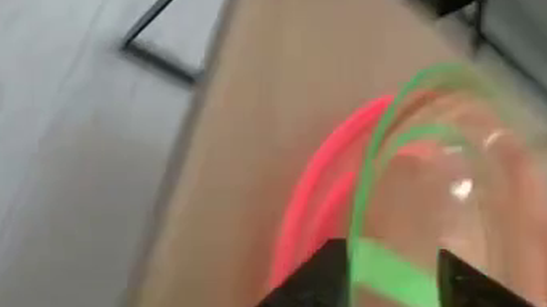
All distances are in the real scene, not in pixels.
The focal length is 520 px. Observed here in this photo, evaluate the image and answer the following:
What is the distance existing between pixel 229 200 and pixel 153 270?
2.7 cm

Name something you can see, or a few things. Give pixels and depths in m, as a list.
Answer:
- green plate (380, 198): 0.167 m

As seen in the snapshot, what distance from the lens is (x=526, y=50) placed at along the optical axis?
210.0 centimetres

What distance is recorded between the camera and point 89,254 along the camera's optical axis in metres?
0.261

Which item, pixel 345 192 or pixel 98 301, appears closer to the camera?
pixel 345 192

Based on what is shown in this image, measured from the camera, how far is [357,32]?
0.185 metres

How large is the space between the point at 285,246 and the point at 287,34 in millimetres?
67

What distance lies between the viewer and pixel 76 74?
275mm

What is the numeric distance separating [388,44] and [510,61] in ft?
6.725

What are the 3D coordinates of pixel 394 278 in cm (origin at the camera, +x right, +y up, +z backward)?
(3.9, -4.0, -16.2)

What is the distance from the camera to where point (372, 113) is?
0.582 ft

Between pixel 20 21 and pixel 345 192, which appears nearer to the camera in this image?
pixel 345 192

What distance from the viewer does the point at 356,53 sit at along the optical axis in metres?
0.182

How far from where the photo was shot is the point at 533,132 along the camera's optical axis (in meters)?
0.244

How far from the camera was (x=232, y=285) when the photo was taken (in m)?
0.137

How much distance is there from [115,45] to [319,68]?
156 millimetres

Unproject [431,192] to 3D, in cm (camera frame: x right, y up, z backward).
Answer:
(5.8, -1.4, -18.5)

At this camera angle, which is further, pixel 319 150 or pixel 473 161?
pixel 473 161
